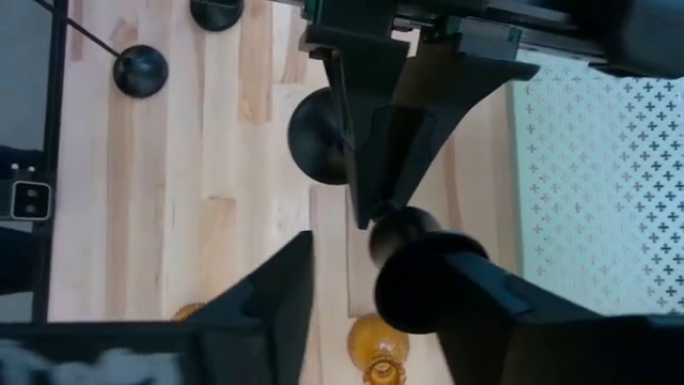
For the fingers to point straight at the black thin-stemmed holder near (221, 16), how much horizontal and vertical travel is needed? Tell me briefly.
15.7 centimeters left and 11.0 centimeters up should do it.
Give the along-axis distance from the fingertip plane to the black thin-stemmed holder near (221, 16). Tell me briefly.
Around 38.9 centimeters forward.
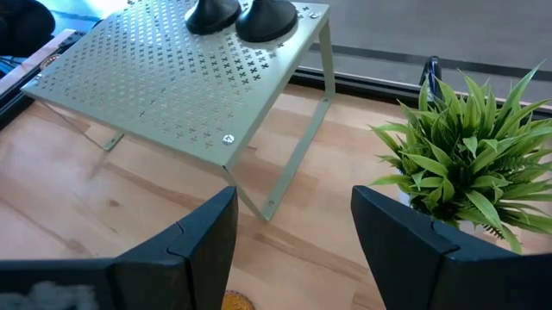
For the fingers to point straight at the black thin-stemmed holder near (267, 21), how much horizontal and vertical travel is needed? Tell me briefly.
1.5 centimeters left and 8.3 centimeters up should do it.
Give the along-axis distance from the fingertip plane to the black thin-stemmed holder near (267, 21). Tell me briefly.
Around 21.0 centimeters forward.
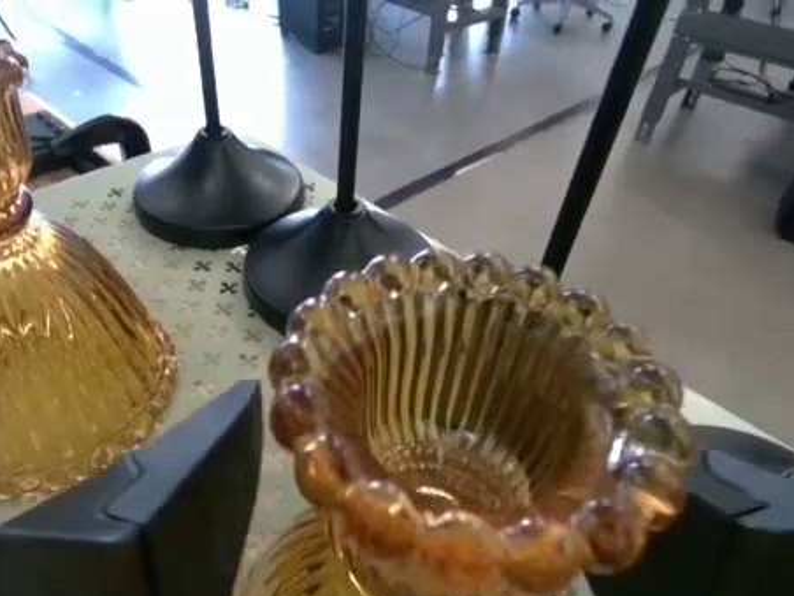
For the fingers to point straight at the black thin-stemmed holder near (213, 192), how much horizontal and vertical travel is needed? Tell me briefly.
6.3 centimeters left and 2.4 centimeters up should do it.
Give the along-axis distance from the fingertip plane to the black thin-stemmed holder near (213, 192). Tell me briefly.
Around 12.0 centimeters forward.
